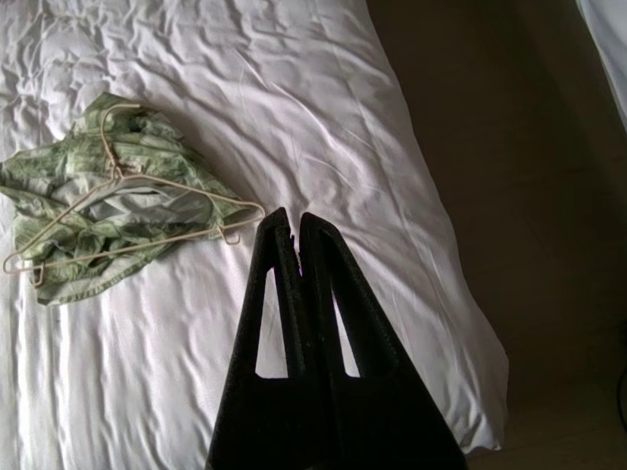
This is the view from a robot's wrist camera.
So how far is the point at column 531, row 225 from the point at column 478, row 35?
(A) 65 cm
(B) 34 cm

(A) 65 cm

How far away does the point at column 82, row 423 sit from the point where this was shot?
(A) 269 cm
(B) 61 cm
(C) 128 cm
(D) 29 cm

(B) 61 cm

closer to camera: the point at column 607, row 124 or the point at column 77, row 420?
(A) the point at column 607, row 124
(B) the point at column 77, row 420

(B) the point at column 77, row 420

distance camera the point at column 17, row 390
(A) 63 cm
(B) 129 cm
(C) 264 cm
(D) 31 cm

(A) 63 cm

Which is nearer to us in this shot, the point at column 478, row 35 or the point at column 528, row 353?
(A) the point at column 528, row 353
(B) the point at column 478, row 35

(A) the point at column 528, row 353

